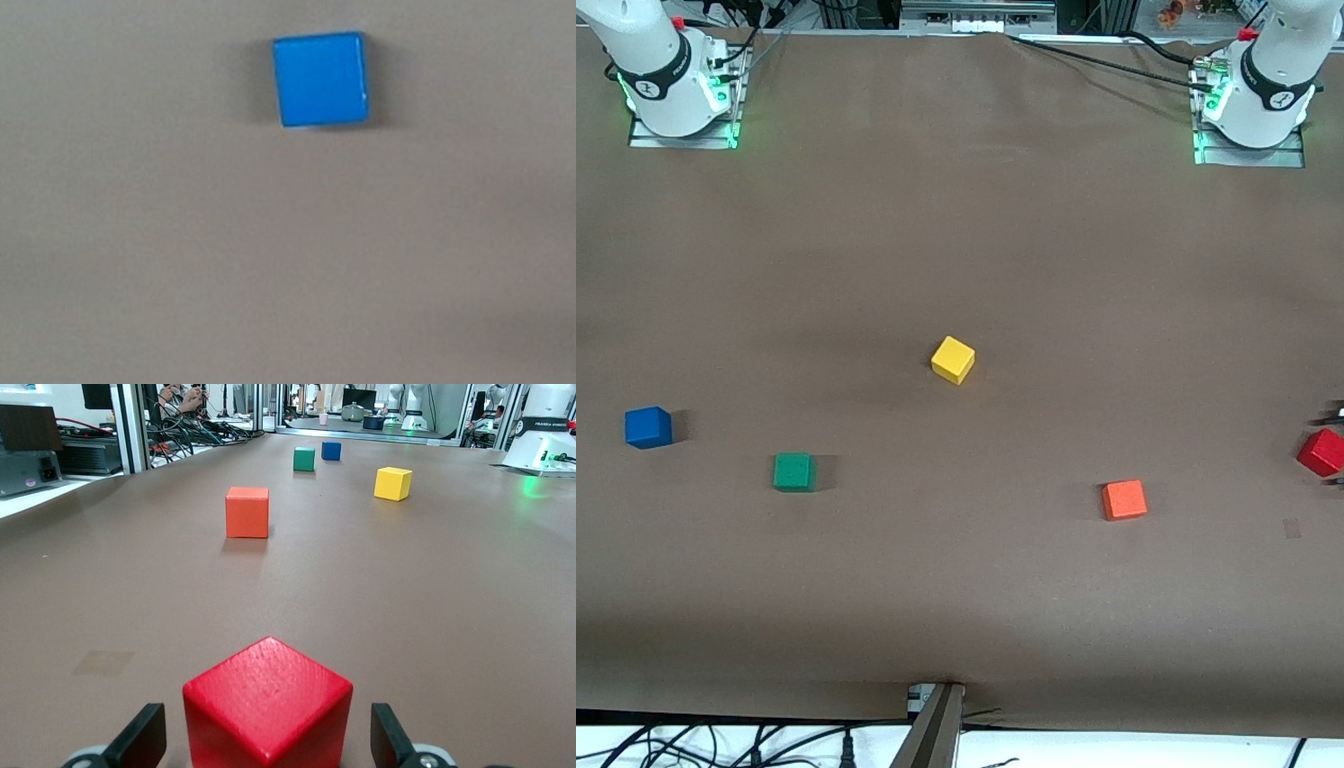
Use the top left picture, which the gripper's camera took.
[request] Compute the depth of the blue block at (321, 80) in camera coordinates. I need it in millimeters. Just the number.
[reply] 434
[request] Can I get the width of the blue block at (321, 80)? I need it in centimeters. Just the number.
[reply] 5.3
